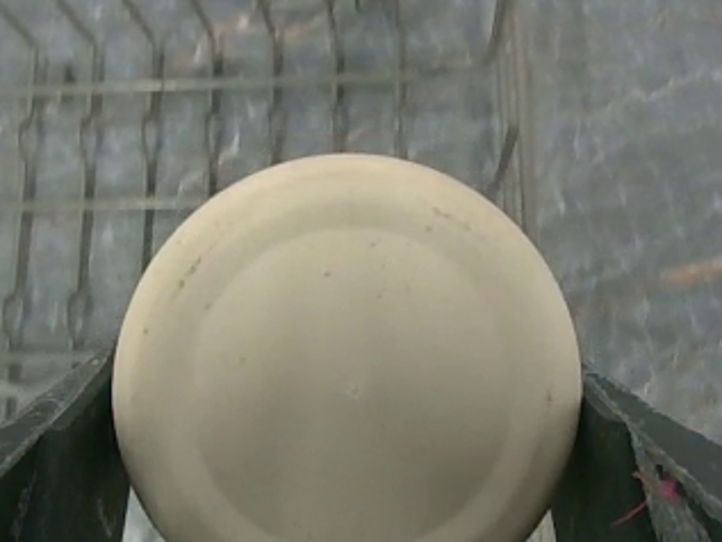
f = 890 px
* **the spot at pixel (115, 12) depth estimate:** 43.0 centimetres
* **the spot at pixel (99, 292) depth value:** 39.8 centimetres
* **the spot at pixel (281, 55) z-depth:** 41.8 centimetres
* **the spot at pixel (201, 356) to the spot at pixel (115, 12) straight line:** 35.9 centimetres
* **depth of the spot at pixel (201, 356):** 11.3 centimetres
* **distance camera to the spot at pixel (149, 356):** 11.4 centimetres
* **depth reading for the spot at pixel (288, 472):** 11.4 centimetres
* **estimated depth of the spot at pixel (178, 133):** 41.3 centimetres
